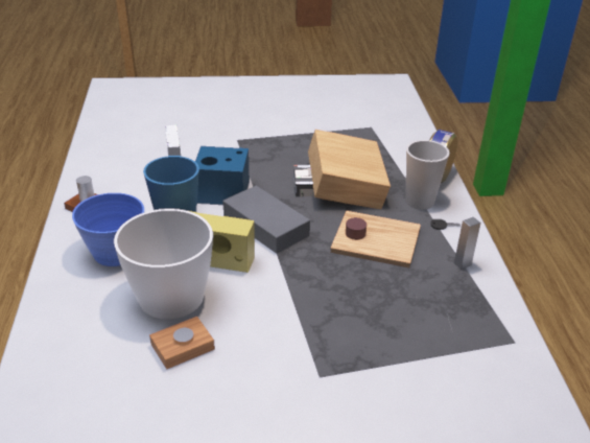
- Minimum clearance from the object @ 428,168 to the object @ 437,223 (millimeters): 31mm
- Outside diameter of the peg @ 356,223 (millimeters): 31mm
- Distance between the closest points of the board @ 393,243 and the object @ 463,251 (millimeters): 60mm
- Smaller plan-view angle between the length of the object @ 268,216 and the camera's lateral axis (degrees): 48°
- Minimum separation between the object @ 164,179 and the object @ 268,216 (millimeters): 43mm
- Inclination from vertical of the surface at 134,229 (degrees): 5°
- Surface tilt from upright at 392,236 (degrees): 90°
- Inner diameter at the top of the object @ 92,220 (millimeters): 91mm
